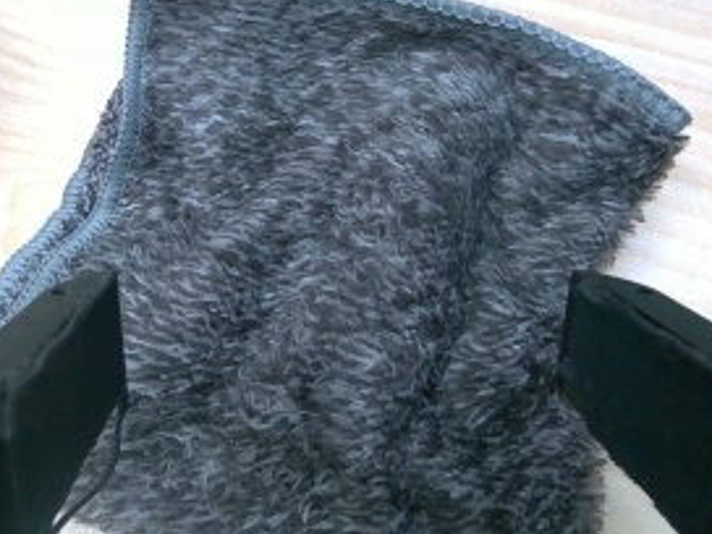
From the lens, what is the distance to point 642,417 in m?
0.08

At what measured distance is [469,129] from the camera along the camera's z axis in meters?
0.13

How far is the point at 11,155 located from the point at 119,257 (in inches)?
2.49

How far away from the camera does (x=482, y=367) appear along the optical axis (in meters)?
0.12

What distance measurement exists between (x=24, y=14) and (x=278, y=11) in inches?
4.17

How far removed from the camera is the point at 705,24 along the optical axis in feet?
0.60

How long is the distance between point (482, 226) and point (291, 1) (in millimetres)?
72

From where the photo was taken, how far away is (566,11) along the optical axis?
0.604 feet

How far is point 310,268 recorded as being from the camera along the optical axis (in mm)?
135

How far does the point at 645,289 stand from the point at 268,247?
80mm

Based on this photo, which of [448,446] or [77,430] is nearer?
[77,430]

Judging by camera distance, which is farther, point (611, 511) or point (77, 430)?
point (611, 511)

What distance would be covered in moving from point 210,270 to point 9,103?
0.331 feet

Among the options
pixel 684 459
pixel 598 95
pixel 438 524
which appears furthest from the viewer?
pixel 598 95

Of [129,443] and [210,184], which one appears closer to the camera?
[129,443]

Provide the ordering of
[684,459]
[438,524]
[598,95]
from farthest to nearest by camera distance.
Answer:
[598,95] > [438,524] > [684,459]

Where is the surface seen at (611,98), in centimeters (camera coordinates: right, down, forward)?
(5.5, -3.7, 13.1)

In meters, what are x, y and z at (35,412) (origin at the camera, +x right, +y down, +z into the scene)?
(-0.037, 0.017, 0.062)

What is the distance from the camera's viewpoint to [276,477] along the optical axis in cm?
11.3

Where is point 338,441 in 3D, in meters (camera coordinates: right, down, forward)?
(-0.004, 0.034, 0.111)

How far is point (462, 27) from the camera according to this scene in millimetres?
139

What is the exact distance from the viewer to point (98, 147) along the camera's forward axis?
0.468 feet

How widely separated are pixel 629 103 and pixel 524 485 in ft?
0.28
